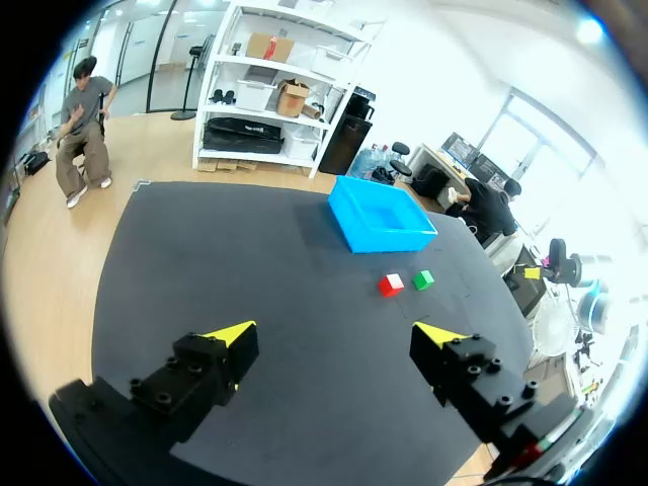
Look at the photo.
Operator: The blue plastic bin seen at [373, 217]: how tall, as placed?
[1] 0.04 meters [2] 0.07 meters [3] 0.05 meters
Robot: [2]
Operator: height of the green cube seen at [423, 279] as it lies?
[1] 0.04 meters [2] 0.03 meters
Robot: [2]
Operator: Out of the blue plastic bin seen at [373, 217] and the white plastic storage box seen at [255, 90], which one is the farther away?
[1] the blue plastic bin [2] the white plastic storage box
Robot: [2]
